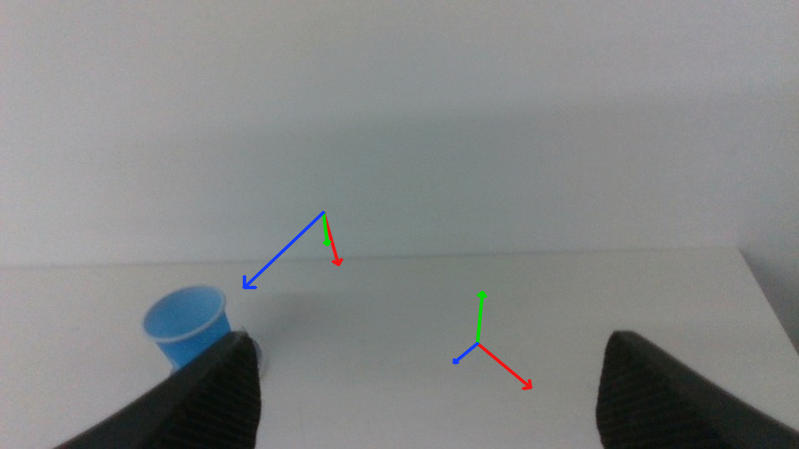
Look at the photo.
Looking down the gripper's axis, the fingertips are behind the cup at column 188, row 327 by 34.8cm.
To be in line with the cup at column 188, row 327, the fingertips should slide 19.7cm to the left.
